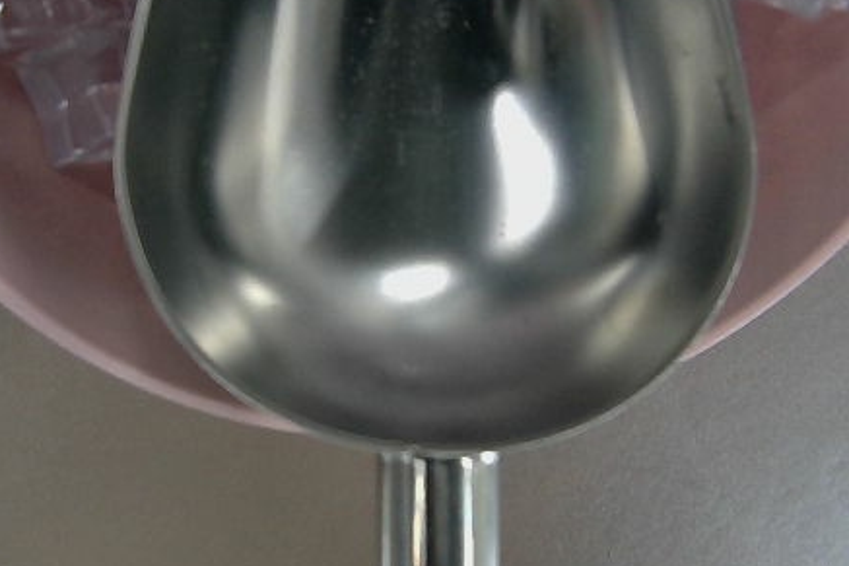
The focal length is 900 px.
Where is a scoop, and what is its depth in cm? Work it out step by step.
Location: (434, 164)
Edge pixels: (140, 266), (733, 266)
Apparent size = 733 - 140 = 593 px
Physical size ≈ 8.8 cm
Distance from the camera = focal length · physical size / apparent size = 900 · 8.8 / 593 = 13.4 cm
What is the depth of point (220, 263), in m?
0.137
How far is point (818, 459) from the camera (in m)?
0.347
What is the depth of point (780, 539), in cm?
36.8
